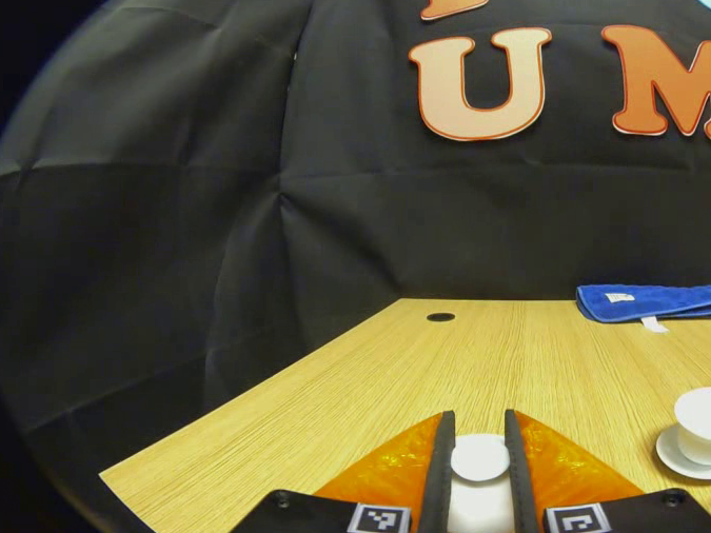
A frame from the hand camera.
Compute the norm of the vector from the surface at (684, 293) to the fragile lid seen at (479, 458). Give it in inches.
Around 26.1 inches

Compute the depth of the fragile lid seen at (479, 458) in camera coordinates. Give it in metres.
Around 0.094 metres

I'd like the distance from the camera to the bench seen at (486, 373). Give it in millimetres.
Around 374 millimetres

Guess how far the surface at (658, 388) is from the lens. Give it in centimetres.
Around 23.4 centimetres

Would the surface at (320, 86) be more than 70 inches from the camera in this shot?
Nope

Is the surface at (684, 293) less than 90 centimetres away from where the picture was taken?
Yep

